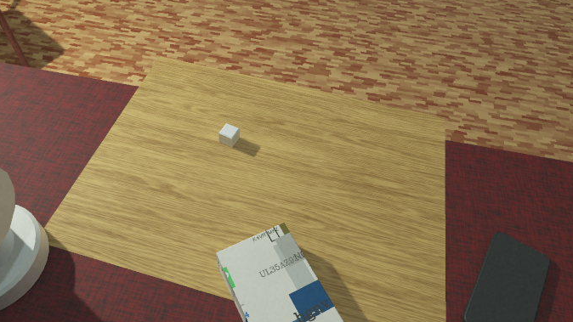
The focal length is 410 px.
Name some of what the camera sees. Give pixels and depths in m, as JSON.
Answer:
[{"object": "cube", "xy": [229, 135], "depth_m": 0.592}, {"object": "phone", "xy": [507, 294], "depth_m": 0.506}]

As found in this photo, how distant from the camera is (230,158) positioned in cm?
59.6

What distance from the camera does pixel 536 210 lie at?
1.941 feet

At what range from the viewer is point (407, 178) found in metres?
0.603

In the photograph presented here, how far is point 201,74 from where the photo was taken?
697 mm

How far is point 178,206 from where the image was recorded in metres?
0.541

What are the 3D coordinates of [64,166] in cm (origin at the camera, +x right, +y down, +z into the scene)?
(-31.8, 0.7, 56.1)

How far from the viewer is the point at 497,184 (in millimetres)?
612

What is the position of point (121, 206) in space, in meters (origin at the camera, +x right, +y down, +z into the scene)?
(-0.221, 0.060, 0.533)

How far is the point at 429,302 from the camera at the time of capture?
49.9 cm

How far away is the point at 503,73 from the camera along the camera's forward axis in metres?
2.175
